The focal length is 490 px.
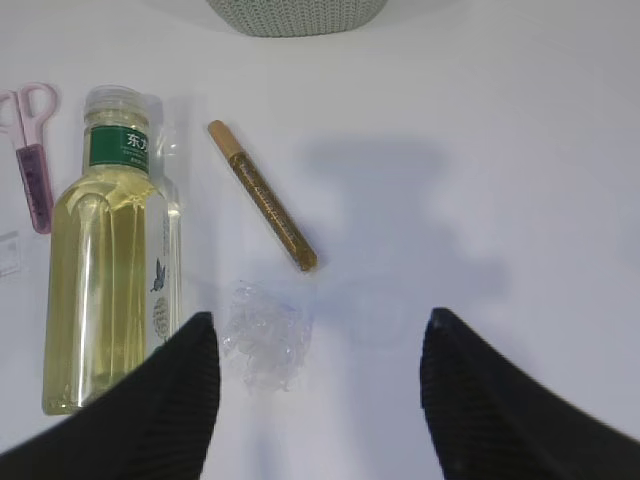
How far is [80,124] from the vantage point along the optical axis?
37.3 cm

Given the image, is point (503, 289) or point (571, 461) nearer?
point (571, 461)

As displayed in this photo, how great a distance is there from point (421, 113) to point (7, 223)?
30.8 cm

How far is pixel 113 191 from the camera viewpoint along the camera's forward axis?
0.294m

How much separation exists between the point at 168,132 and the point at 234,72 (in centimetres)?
6.8

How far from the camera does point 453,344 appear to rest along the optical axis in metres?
0.098

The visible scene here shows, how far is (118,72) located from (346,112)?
0.592ft

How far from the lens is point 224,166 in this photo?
1.166 feet

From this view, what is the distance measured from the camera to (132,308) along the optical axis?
28.0cm

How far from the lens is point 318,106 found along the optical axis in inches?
14.27

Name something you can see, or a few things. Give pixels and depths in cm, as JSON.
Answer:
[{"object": "crumpled plastic sheet", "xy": [265, 335], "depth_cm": 32.0}, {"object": "oil bottle", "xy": [105, 251], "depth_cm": 28.5}]

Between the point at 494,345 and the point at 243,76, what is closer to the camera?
the point at 494,345

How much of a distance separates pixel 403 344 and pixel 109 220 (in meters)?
0.195

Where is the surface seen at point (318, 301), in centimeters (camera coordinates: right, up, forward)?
(-0.2, -5.3, 32.4)

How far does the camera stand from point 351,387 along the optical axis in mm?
308

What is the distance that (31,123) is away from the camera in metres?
0.375

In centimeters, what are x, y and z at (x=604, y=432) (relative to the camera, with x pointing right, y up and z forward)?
(4.0, -3.0, 7.0)

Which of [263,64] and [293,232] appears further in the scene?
[263,64]
